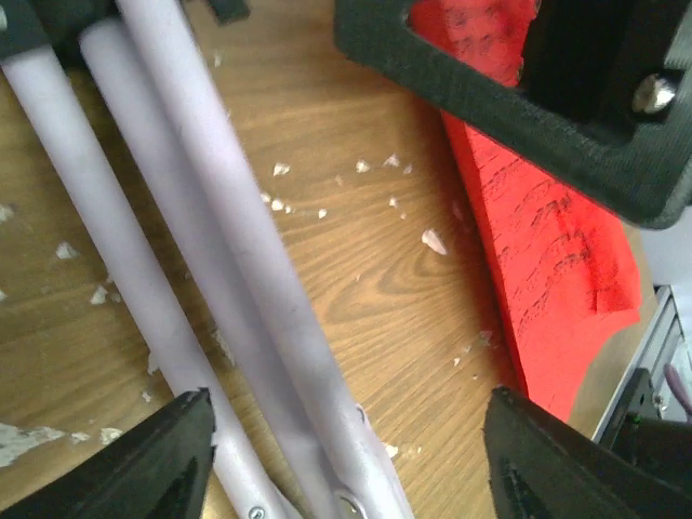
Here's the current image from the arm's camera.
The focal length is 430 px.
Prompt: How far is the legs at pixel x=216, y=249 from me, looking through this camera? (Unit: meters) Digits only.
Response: 0.117

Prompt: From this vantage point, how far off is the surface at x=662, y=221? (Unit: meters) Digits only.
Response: 0.084

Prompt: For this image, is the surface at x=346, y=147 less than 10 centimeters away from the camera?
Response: Nope

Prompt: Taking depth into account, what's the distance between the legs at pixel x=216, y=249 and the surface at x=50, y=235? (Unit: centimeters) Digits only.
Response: 5.0

